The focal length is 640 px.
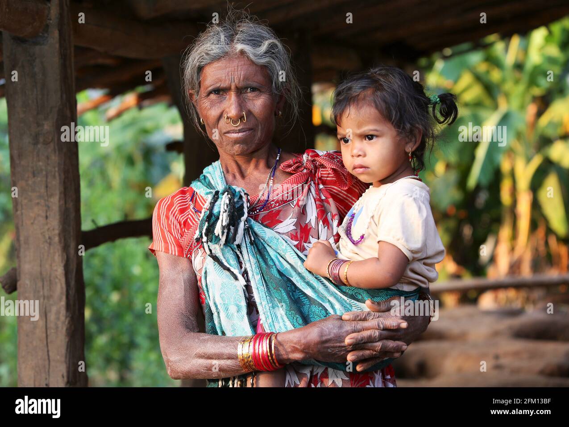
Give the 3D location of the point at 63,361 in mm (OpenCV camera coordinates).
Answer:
(-950, 636, 2750)

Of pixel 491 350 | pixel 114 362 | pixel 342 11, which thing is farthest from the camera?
pixel 114 362

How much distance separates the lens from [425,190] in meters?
1.97

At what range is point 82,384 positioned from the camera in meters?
2.80

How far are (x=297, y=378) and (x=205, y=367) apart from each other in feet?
1.00

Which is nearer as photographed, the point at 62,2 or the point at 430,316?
the point at 430,316

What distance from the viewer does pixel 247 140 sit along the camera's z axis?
7.04 feet

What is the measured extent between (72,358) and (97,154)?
25.0 feet

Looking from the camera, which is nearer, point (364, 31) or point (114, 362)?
point (364, 31)

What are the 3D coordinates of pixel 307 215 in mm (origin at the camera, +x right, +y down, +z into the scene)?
(80, 9, 2215)

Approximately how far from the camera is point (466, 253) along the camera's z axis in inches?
460

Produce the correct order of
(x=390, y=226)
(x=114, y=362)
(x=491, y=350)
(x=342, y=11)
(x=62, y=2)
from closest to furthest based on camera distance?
(x=390, y=226), (x=62, y=2), (x=342, y=11), (x=491, y=350), (x=114, y=362)

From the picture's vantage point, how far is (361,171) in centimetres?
200

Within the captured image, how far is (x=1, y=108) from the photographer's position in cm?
1005

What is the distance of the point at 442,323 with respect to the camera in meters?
7.46

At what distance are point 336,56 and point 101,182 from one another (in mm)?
6818

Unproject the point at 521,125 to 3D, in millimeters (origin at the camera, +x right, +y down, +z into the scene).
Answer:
(3369, -1247, 9110)

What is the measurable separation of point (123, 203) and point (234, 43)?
8843mm

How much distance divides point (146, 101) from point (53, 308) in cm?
286

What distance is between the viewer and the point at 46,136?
2734 millimetres

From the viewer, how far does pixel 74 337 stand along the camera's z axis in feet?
9.10

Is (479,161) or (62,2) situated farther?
(479,161)
